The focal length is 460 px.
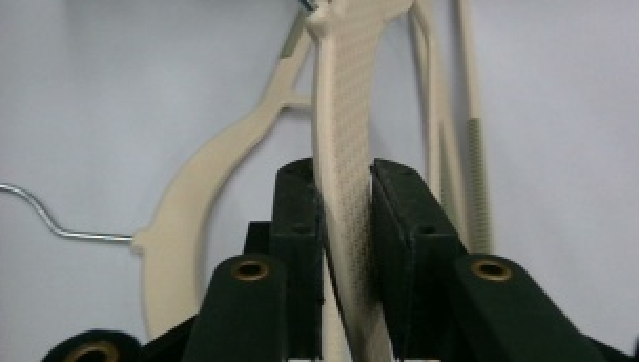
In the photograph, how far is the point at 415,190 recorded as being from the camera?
89mm

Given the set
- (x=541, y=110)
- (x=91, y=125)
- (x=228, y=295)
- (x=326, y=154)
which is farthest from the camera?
(x=541, y=110)

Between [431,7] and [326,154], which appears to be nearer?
[326,154]

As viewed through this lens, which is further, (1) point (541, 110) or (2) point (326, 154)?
(1) point (541, 110)

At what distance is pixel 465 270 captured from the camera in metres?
0.07

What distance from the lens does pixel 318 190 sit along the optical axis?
0.09m

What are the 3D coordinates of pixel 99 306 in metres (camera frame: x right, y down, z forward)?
(-0.074, 0.042, 0.153)

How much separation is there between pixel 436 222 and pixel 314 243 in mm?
21

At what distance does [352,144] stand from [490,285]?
37 millimetres

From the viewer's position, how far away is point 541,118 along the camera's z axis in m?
0.24

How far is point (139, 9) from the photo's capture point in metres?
0.23

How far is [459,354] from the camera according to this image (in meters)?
0.07

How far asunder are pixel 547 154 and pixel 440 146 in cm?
5.7

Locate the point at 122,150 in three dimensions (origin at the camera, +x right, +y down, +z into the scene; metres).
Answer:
(-0.082, -0.013, 0.187)

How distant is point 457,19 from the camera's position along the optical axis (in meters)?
0.28

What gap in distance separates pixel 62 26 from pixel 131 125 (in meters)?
0.07

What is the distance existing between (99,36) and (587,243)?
0.808ft

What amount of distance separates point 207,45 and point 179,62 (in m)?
0.02

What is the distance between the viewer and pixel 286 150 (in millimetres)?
202

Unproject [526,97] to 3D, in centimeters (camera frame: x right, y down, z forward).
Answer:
(11.2, -4.5, 25.0)

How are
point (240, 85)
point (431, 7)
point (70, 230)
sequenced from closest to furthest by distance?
point (70, 230), point (240, 85), point (431, 7)

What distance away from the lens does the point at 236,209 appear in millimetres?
181

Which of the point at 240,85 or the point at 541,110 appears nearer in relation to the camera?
the point at 240,85
